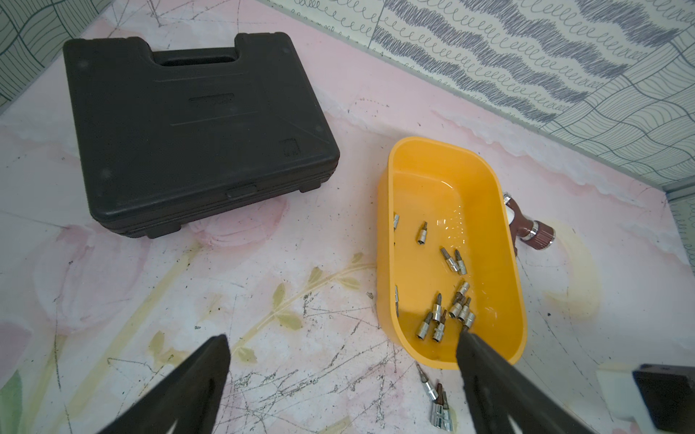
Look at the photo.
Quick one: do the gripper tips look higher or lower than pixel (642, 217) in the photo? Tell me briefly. The gripper tips are lower in the photo.
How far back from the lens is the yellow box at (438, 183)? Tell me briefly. Close to 14.8 in.
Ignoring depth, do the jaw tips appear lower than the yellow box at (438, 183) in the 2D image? Yes.
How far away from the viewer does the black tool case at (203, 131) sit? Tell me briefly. Close to 9.4 in.
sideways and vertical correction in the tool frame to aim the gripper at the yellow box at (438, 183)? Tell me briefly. It's 5.8 in to the right and 1.8 in down.
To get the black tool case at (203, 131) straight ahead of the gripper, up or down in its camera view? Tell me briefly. Move up in the image.
